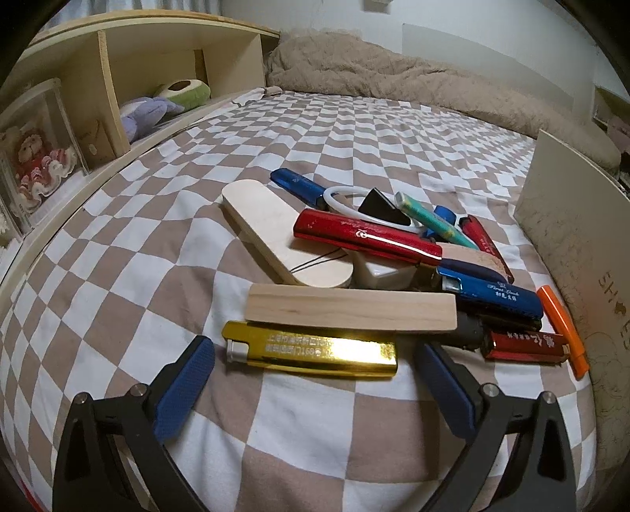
Query: What's the camera's distance to point <349, 457>?
Result: around 3 inches
Query: For point <174, 277> and point <455, 337>, which is farther from the camera?
Result: point <174, 277>
Query: Can you tell how far point <266, 293> is from the camera?
Result: around 4 inches
Query: Depth of point <345, 308> from the viewer?
Result: around 4 inches
Query: How far into the scene is point <177, 223>, counting from the camera?
Result: around 6 inches
Query: Checking: how far is point <358, 194> from my camera right now?
Result: around 8 inches
Query: Find the real distance, not the image one, between point <349, 457> and point <266, 293>.
Result: around 3 inches
